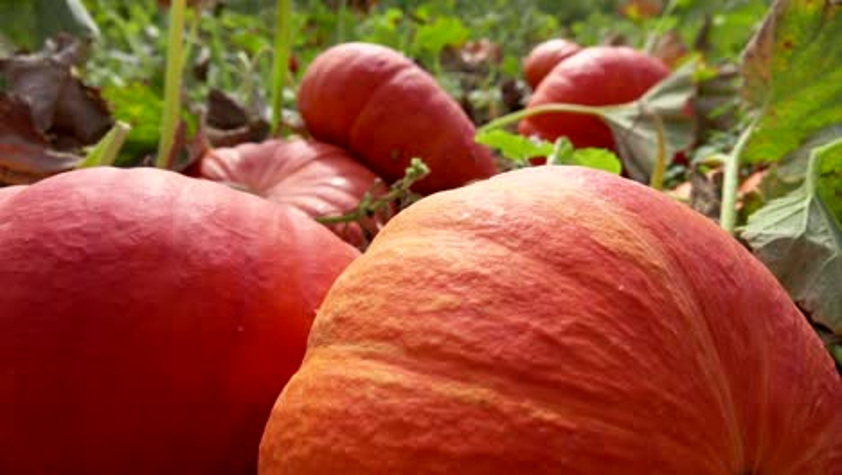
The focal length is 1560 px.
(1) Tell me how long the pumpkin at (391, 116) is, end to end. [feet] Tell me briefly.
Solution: Probably 0.9 feet.
